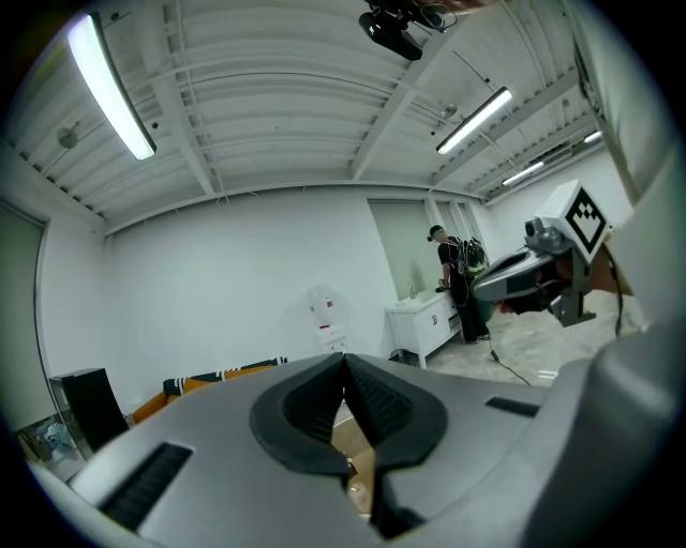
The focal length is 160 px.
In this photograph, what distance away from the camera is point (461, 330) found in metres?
2.10

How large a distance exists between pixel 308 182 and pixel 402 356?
2.82m

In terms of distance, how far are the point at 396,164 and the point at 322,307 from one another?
8.424 feet

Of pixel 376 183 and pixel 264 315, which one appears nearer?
pixel 264 315

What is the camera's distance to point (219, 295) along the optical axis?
1.61m

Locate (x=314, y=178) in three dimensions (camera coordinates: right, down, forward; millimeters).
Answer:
(-395, -1332, 2046)

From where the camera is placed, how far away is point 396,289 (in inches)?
98.49

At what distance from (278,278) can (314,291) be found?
51.4cm

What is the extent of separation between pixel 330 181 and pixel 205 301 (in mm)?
2271

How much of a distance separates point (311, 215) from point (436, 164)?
8.532 feet

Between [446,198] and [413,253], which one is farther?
[446,198]

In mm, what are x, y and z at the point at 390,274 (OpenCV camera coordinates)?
(719, 15, 2383)

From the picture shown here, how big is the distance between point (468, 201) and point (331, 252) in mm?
4495

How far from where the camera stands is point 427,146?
198.1 centimetres

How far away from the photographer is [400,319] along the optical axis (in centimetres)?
203.0

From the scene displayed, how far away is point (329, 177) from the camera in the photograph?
6.976 feet

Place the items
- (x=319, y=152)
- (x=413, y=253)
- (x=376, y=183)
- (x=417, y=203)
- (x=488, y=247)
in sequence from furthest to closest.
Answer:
1. (x=488, y=247)
2. (x=417, y=203)
3. (x=413, y=253)
4. (x=376, y=183)
5. (x=319, y=152)

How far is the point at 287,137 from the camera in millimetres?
1438

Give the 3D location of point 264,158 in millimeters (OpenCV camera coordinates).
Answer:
(-962, -1407, 1622)

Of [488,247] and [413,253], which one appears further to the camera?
[488,247]

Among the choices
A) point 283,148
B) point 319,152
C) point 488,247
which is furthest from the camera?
point 488,247

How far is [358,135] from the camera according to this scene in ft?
5.41

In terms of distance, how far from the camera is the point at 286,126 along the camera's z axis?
129.7 cm
